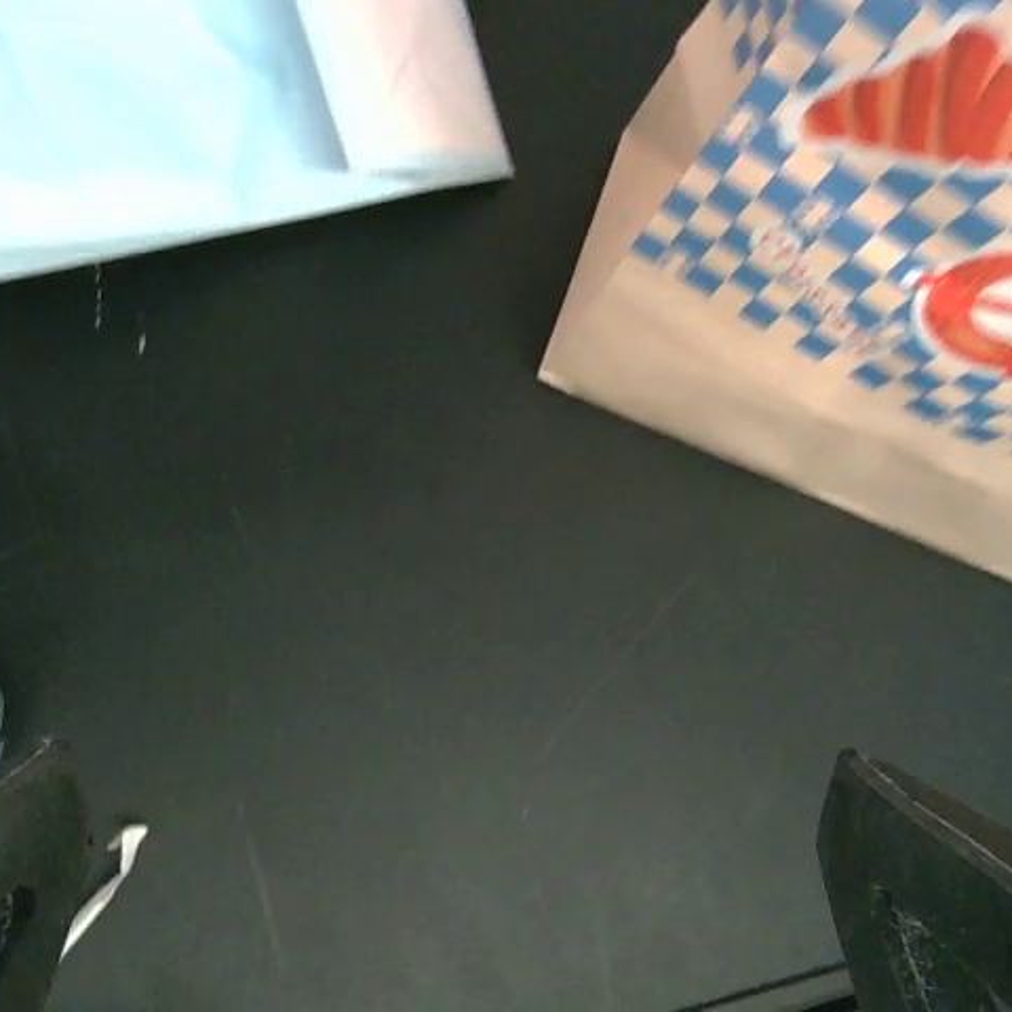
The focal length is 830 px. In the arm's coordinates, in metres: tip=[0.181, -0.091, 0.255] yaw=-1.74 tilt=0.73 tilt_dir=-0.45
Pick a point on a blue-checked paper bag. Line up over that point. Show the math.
Blue-checked paper bag: at (850, 283)
Where the gripper would land: (312, 742)
Error right in the picture ≈ 0.153 m
Error up in the picture ≈ 0.145 m
Picture right, in the arm's axes = (cos(yaw), sin(yaw)) = (cos(-1.74), sin(-1.74)) = (-0.168, -0.986)
Picture up, in the arm's axes = (-sin(yaw), cos(yaw)) = (0.986, -0.168)
Move = error right * picture right + error up * picture up = 0.153 * (-0.168, -0.986) + 0.145 * (0.986, -0.168) = (0.117, -0.175) m
Goal = tip + move = (0.181, -0.091) + (0.117, -0.175) = (0.298, -0.266) m
Distance to move = sqrt(0.117^2 + (-0.175)^2) = 0.211 m
Lined up already (within 0.02 m)? 0.211 >= 0.02, so no
